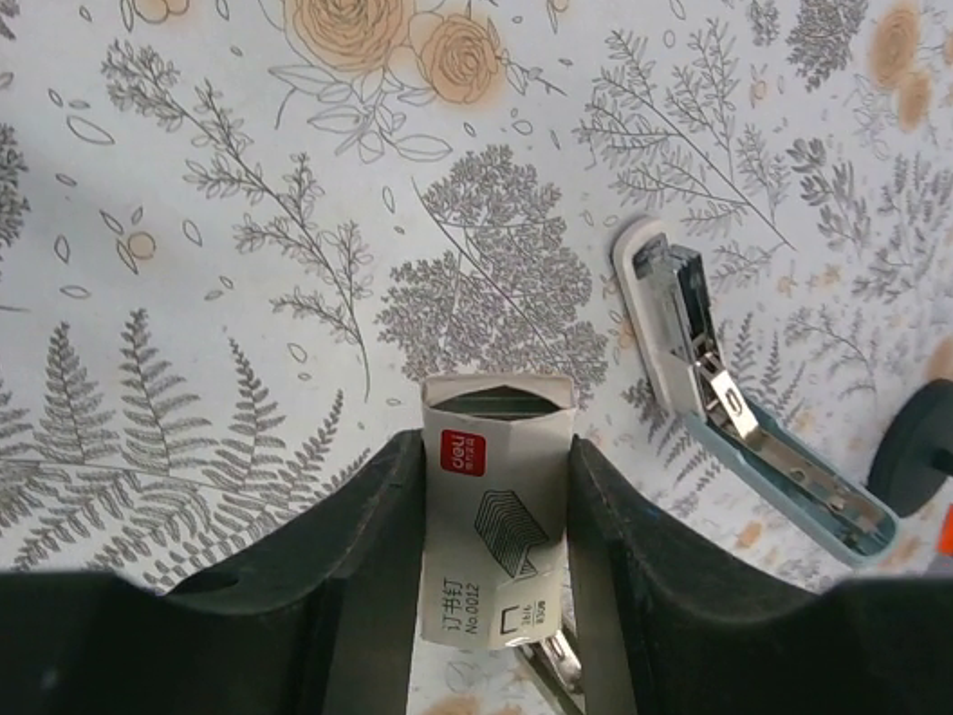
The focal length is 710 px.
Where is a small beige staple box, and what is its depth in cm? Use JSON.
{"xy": [499, 432], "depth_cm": 12.8}
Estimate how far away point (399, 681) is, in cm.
11.2
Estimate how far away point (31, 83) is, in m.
0.172
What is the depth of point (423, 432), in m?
0.136
